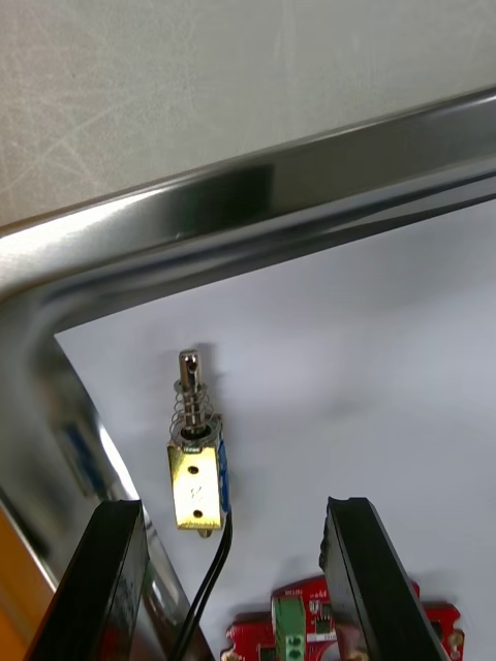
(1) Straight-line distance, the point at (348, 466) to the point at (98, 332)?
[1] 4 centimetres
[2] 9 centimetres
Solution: [2] 9 centimetres
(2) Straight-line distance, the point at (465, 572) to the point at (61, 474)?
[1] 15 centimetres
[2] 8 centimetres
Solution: [1] 15 centimetres
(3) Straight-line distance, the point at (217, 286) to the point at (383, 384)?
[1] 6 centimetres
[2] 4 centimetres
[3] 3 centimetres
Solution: [1] 6 centimetres
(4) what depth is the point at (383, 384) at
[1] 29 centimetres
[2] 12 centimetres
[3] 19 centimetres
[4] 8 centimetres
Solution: [2] 12 centimetres
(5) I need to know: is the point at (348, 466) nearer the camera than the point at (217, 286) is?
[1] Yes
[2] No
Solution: [2] No
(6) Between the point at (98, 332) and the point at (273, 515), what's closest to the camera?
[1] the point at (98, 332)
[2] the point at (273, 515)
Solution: [1] the point at (98, 332)
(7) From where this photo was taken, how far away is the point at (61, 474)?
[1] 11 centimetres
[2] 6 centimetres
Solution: [1] 11 centimetres
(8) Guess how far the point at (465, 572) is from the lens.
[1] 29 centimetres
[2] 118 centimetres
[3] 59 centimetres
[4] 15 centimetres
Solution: [4] 15 centimetres
